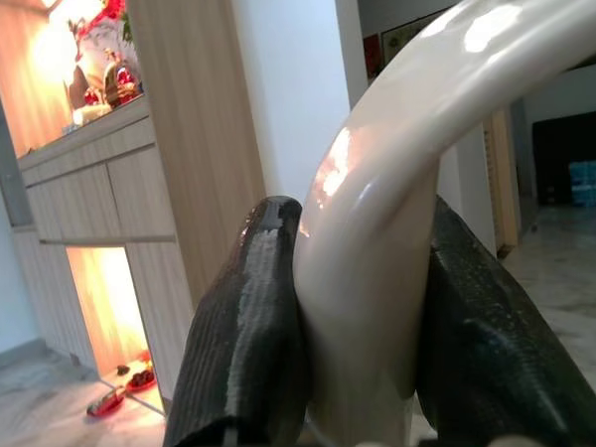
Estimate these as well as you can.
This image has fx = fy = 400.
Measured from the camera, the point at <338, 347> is 6.3 centimetres away.
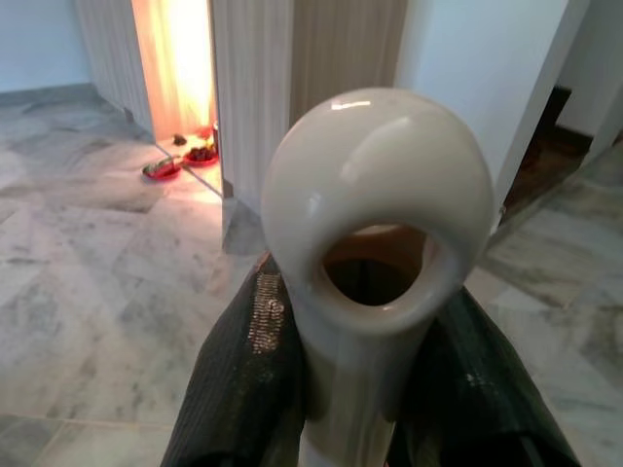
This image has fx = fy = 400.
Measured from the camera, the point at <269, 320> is 6.5 centimetres away.
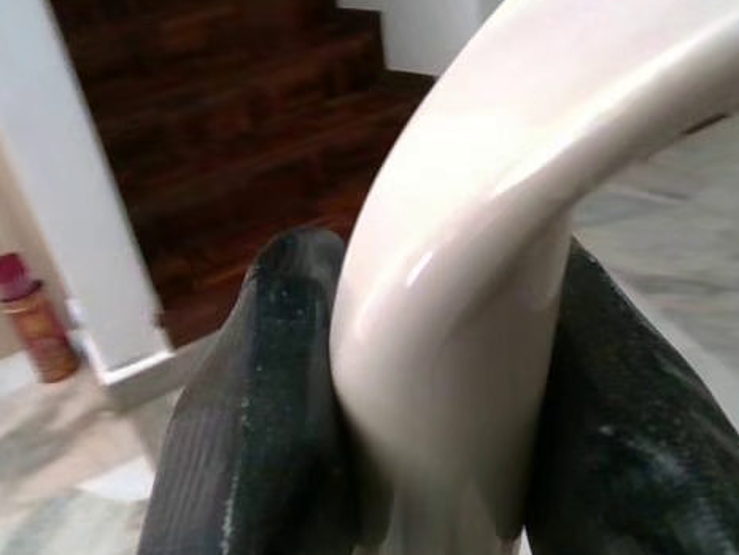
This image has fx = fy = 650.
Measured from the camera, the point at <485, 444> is 6.4 centimetres away.
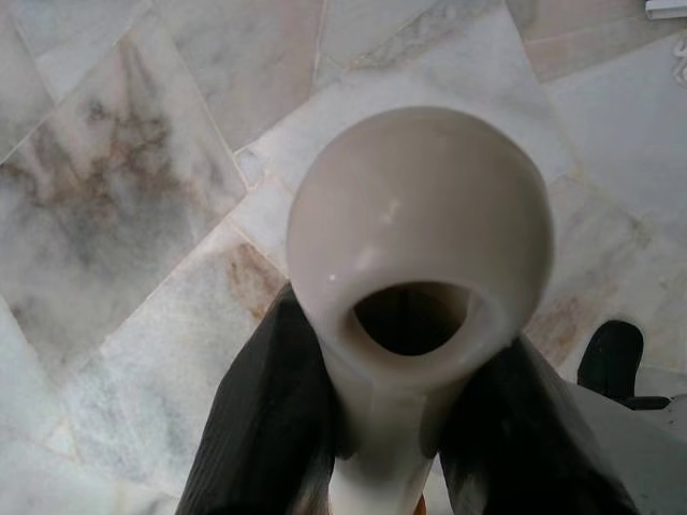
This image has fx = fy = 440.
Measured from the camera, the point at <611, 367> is 60.7 centimetres away.
